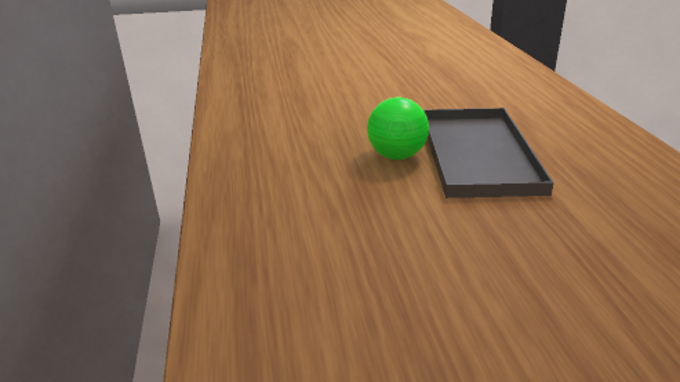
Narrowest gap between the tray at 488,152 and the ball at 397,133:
1.0cm
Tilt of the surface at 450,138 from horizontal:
0 deg
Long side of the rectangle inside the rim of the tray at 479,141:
18.6cm
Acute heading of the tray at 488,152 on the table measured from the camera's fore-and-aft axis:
1 deg
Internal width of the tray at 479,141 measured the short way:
10.0cm
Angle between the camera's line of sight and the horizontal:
30 deg
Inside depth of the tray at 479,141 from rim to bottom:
1.3cm
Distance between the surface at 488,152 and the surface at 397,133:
11.8cm
